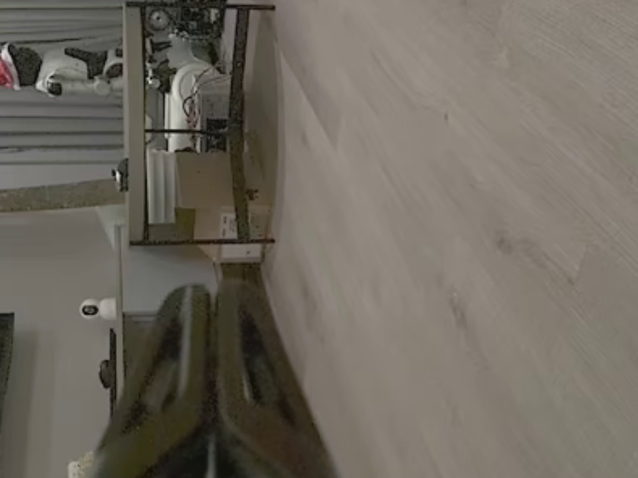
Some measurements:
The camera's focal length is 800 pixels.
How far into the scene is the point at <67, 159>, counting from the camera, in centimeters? 366.8
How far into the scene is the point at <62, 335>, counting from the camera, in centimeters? 275.0
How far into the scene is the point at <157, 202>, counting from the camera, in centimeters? 257.7
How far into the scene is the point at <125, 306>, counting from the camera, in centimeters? 236.3
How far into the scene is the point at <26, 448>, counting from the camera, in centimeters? 235.4
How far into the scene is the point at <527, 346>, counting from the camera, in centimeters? 104.2
